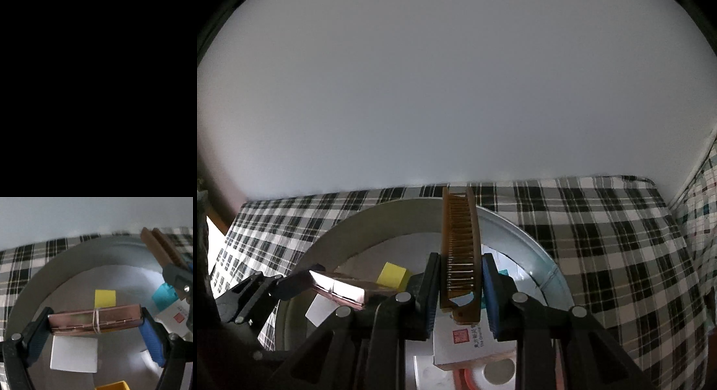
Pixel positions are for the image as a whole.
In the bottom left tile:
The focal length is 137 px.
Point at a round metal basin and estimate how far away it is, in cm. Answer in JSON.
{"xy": [38, 275], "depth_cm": 13.9}
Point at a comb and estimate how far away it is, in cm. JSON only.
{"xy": [159, 247], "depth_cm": 12.8}
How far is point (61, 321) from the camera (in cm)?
9.7
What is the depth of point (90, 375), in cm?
11.3
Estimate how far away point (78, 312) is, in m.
0.099
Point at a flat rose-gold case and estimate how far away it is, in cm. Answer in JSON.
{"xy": [76, 320], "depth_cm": 9.6}
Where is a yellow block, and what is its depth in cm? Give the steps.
Position in the image: (105, 298)
Opposite edges: (94, 299), (116, 299)
Size in the image = 116 - 94 = 22 px
Physical size ≈ 2.5 cm
Depth = focal length × physical size / size in the image = 137 × 2.5 / 22 = 15.6 cm
